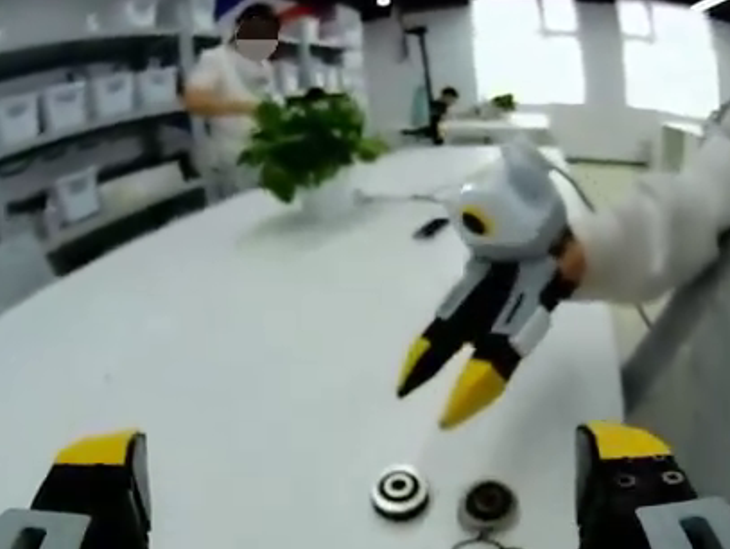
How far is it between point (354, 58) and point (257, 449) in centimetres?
453.6

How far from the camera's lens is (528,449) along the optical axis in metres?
0.28

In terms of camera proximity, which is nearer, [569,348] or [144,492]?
[144,492]

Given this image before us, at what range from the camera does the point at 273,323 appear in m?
0.51

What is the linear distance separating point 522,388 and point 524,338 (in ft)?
0.47

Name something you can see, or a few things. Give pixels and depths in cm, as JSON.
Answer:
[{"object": "person", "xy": [241, 87], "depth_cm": 146.4}]

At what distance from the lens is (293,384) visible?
0.39m

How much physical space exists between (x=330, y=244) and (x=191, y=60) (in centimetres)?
217.2

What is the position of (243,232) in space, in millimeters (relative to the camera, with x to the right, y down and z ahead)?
(-306, -105, 920)

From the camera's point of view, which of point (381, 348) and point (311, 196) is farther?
point (311, 196)

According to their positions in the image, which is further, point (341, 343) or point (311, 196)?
point (311, 196)

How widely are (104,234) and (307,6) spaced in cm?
322.2

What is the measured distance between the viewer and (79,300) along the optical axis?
2.129 ft

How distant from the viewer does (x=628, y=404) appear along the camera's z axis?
318mm

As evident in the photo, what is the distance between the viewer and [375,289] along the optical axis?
568 mm

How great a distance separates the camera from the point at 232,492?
268 millimetres

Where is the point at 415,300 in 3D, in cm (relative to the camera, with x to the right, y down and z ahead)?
(7.0, 3.6, 52.9)

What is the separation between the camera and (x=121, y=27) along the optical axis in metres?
1.56
